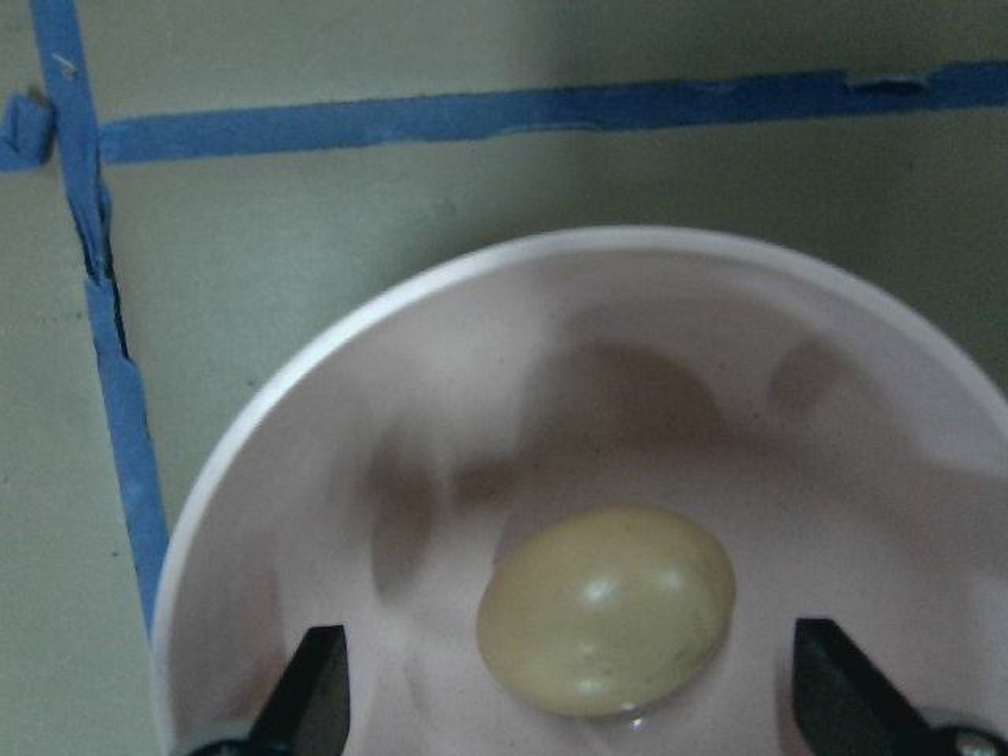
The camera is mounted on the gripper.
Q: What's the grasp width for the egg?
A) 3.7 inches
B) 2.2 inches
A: B
